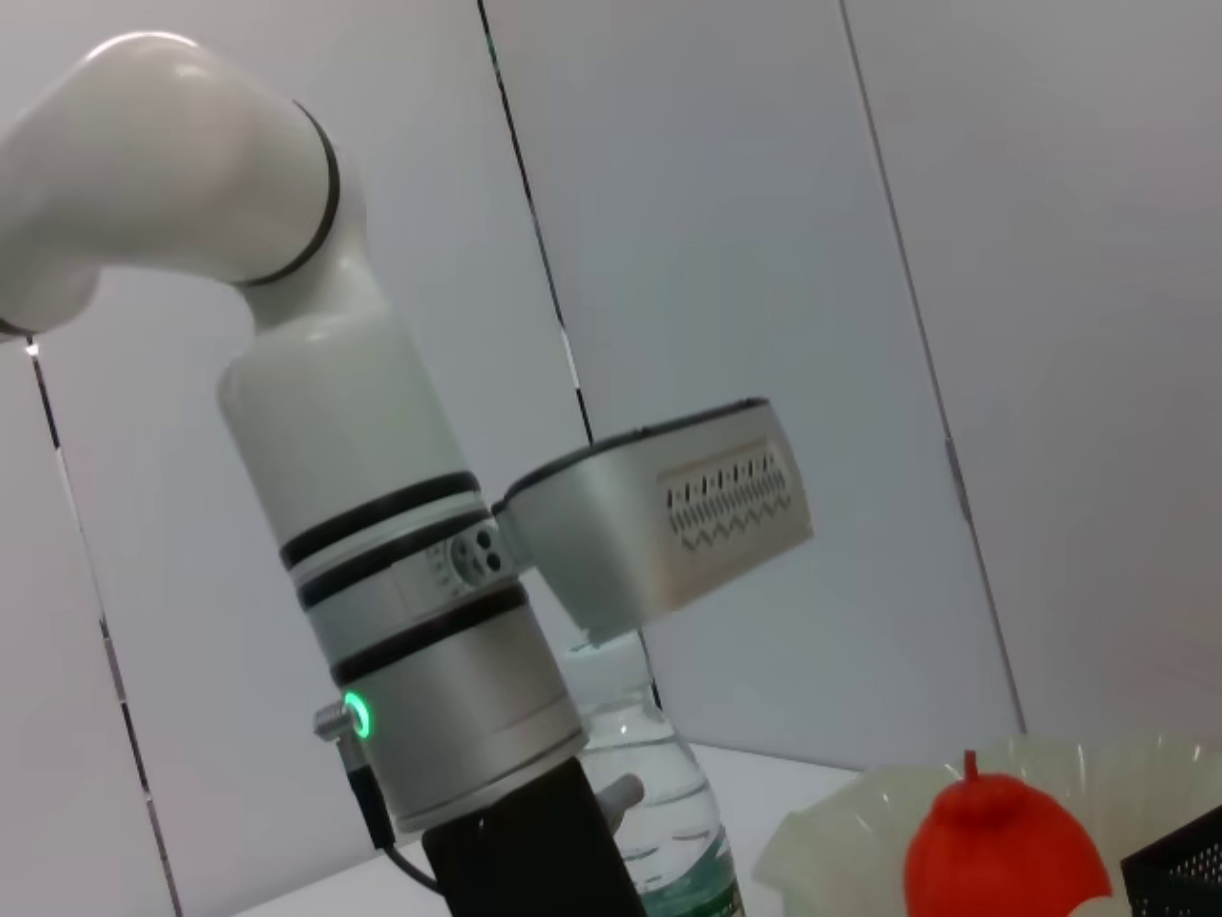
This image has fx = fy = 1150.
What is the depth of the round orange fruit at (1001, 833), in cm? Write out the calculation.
True span: about 6.9 cm
Edge pixels: (917, 833), (1087, 833)
Apparent span = 1087 - 917 = 170 px
Depth = focal length * true span / apparent span = 1150 * 6.9 / 170 = 46.7 cm
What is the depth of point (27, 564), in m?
0.82
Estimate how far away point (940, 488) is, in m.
0.67
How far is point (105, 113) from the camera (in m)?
0.30
